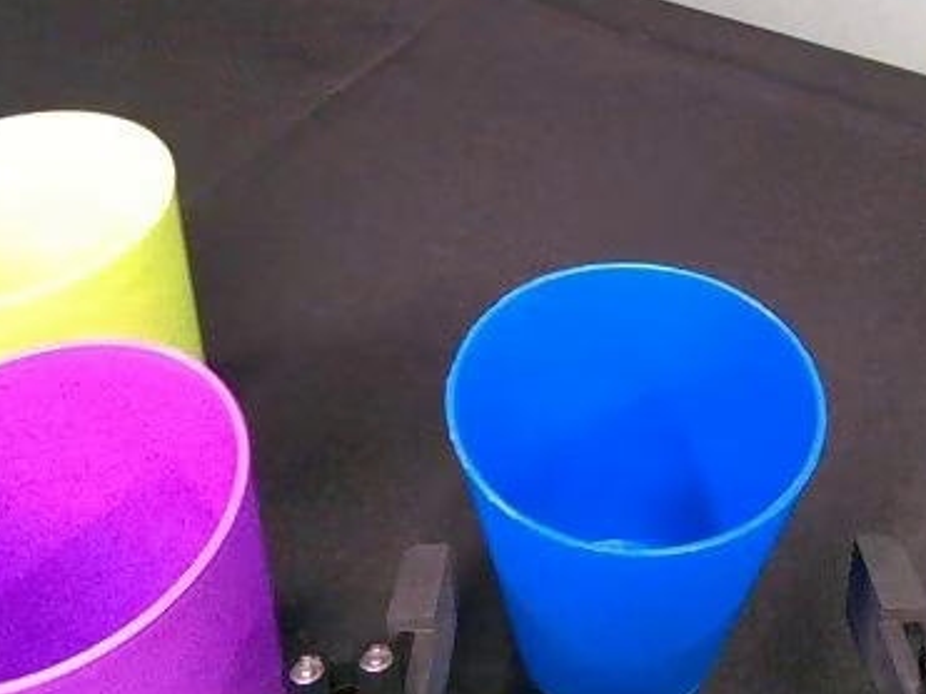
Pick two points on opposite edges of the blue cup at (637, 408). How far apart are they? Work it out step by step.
Physical size ~ 8.0 cm
Edge pixels: (516, 642), (707, 274)
Size in the image = sqrt((707 - 516)**2 + (642 - 274)**2) = 415 px
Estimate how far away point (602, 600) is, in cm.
15.4
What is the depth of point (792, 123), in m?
0.368
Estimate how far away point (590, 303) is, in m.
0.193
